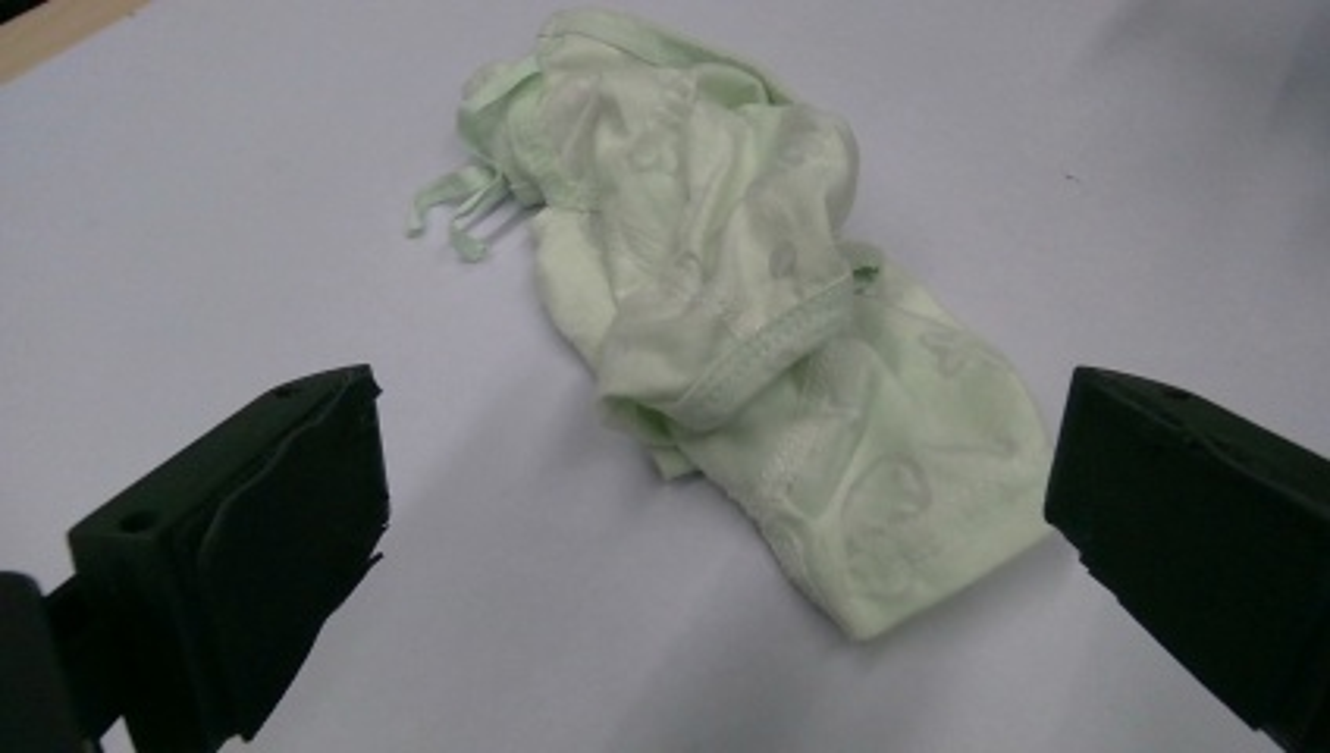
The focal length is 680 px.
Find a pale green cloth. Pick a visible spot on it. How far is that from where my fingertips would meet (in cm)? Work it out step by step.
Where the fingertips would meet: at (726, 415), depth ~ 11.2 cm
Pale green cloth: at (779, 415), depth ~ 16.2 cm
Ahead = object depth - fingertip depth = 16.2 - 11.2 = 5.0 cm
Right of the fingertips ~ 1.7 cm
Down from the fingertips ~ 0.3 cm
Straight-line distance = sqrt(ahead**2 + right**2 + down**2) = sqrt(5.0**2 + 1.7**2 + 0.3**2) = 5.3 cm
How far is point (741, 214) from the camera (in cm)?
16.2
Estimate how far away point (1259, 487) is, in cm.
6.4
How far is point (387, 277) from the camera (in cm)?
20.9
